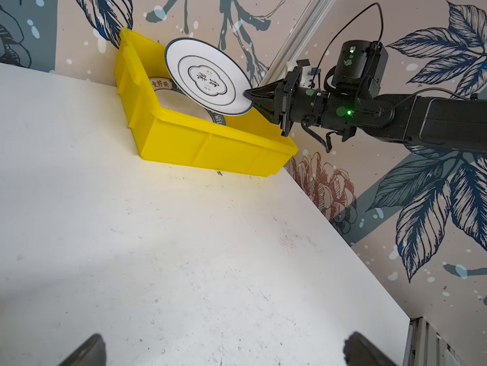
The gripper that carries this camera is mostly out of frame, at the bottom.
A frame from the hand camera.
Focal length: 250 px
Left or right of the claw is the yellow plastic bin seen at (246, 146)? right
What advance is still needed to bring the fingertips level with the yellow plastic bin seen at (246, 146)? 0.418m
